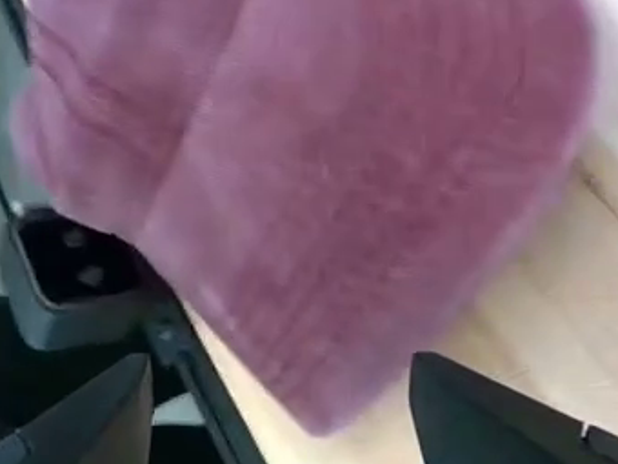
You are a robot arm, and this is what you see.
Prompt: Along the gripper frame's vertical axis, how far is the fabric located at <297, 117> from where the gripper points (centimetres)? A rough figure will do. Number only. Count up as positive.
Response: 4

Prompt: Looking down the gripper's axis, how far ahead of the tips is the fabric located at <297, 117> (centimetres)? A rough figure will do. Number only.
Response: 3

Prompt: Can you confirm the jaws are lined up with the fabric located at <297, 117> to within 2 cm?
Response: nope

